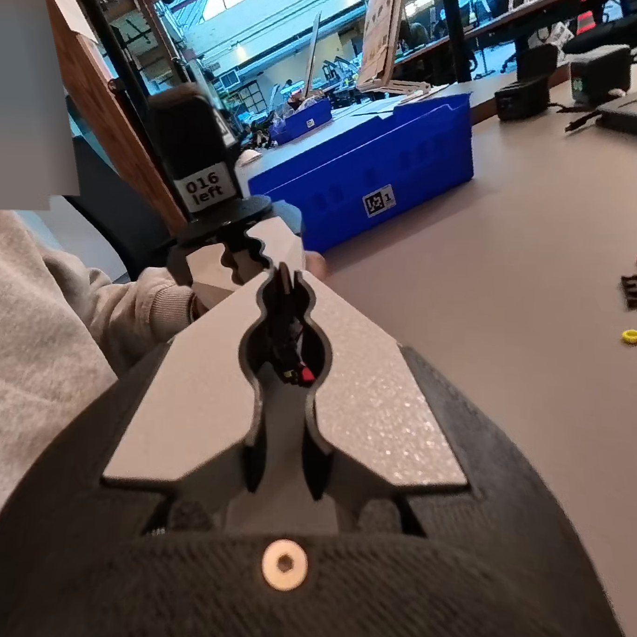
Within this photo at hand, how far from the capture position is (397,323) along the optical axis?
30.9 centimetres

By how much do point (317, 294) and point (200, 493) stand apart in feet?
0.215

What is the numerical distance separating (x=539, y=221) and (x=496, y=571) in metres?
0.367

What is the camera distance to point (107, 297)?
0.383 meters

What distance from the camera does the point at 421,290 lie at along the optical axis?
33.6 centimetres

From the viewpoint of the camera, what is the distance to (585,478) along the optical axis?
170mm

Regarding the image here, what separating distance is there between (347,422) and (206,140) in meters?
0.230

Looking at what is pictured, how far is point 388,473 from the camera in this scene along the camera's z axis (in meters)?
0.068

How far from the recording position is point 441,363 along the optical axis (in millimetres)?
255

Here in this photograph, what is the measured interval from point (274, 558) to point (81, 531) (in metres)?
0.030

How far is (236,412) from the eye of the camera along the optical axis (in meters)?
0.076

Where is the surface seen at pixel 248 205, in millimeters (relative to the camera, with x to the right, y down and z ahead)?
(-50, -80, 259)

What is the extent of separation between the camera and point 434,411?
0.080 metres

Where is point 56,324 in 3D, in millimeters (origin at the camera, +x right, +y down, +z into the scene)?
(-206, 5, 278)

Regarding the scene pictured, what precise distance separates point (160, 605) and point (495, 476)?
0.055 meters

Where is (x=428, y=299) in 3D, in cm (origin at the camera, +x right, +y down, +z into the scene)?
(9.1, -1.7, 32.3)

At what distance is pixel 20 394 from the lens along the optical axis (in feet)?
0.758
